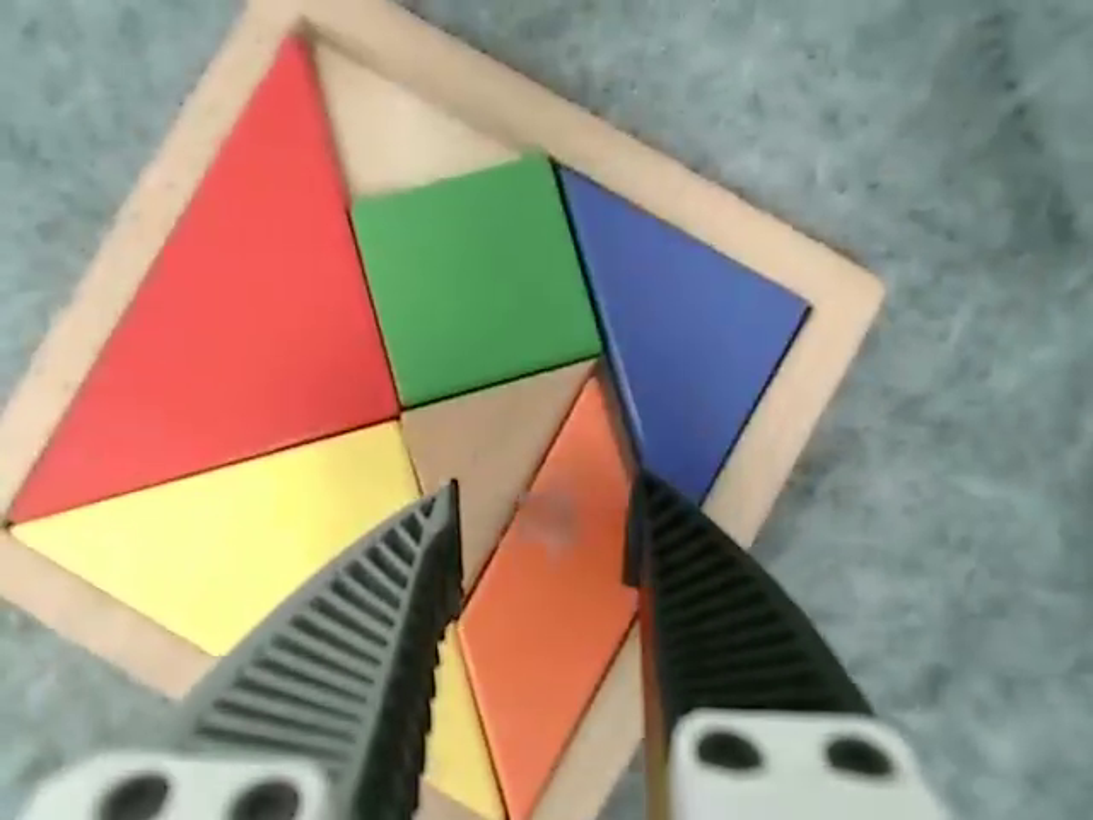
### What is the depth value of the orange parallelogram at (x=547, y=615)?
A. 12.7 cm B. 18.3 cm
A

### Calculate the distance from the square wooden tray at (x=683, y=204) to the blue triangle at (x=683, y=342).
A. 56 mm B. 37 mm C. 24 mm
C

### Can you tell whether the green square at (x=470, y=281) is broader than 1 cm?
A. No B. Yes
B

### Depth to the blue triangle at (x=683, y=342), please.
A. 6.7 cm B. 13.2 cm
B

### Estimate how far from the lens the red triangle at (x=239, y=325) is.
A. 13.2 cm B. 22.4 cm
A

